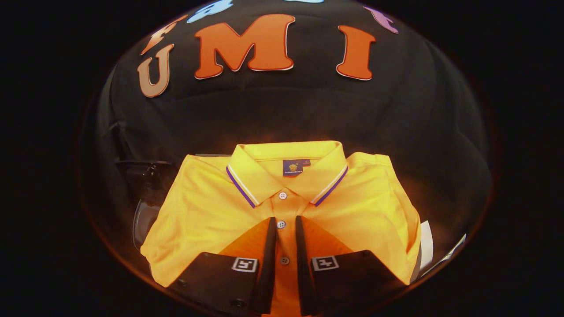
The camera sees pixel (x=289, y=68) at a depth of forty-one centimetres.
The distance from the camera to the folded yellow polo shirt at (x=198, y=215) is fourteen centimetres.
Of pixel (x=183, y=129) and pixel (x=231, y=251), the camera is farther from pixel (x=183, y=129).
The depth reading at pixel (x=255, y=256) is seven centimetres.
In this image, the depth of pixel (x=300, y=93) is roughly forty-nine centimetres.
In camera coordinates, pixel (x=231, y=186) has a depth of nineteen centimetres.
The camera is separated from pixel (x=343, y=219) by thirteen centimetres.
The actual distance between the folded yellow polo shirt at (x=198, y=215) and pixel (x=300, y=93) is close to fifty-four centimetres.
